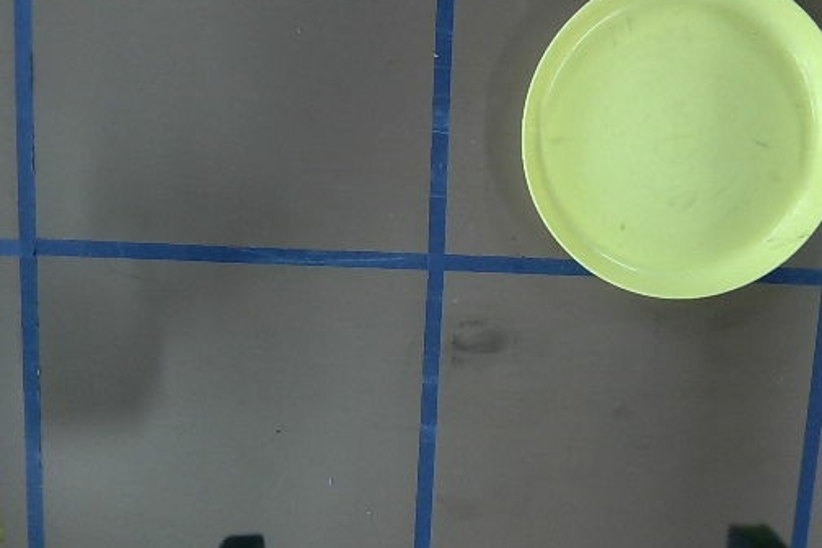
lens-to-yellow plate distance ... 44 cm
the yellow plate width (real) ... 19 cm
